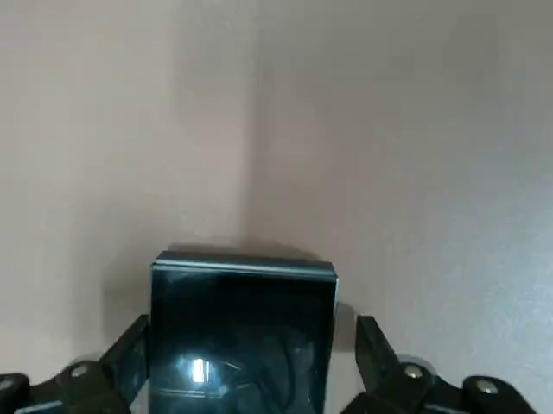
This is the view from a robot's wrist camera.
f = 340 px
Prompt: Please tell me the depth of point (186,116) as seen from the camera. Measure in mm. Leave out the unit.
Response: 136

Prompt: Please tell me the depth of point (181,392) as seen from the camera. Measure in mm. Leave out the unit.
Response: 131

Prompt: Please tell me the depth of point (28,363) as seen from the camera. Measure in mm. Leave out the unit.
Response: 146

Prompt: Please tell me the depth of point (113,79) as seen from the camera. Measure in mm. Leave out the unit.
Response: 134

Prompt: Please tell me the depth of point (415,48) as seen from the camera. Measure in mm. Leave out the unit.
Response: 133

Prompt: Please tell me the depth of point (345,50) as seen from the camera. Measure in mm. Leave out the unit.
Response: 133

